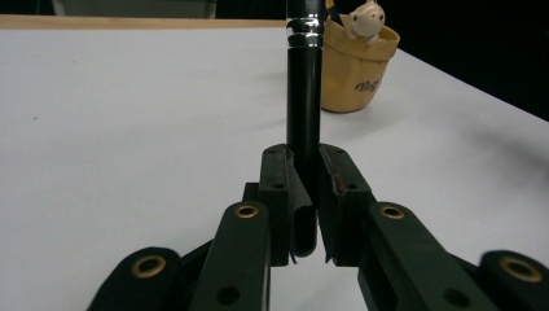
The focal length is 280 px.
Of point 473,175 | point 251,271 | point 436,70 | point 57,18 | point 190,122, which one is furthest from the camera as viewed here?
point 436,70

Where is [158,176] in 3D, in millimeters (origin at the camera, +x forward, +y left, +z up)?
(177, 73, -13)

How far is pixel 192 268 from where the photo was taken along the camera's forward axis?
0.062 metres

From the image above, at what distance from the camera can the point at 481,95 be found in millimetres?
454

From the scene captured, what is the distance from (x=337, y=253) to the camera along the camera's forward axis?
2.83 inches

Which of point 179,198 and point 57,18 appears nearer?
point 179,198

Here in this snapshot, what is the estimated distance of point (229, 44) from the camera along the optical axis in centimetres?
37.4

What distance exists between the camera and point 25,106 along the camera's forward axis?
196 mm

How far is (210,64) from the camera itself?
31.6 centimetres

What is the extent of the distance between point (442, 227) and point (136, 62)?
0.306 m

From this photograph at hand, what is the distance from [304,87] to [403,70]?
436 millimetres

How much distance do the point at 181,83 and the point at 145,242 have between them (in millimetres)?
172

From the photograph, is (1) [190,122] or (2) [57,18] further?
(2) [57,18]

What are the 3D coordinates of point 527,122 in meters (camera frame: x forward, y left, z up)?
(0.406, -0.368, 0.049)

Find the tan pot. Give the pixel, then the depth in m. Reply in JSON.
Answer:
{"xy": [359, 71], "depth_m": 0.262}

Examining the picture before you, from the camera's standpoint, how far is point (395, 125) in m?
0.305

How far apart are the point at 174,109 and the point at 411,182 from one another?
0.208 m

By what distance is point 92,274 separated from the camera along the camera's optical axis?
0.413ft
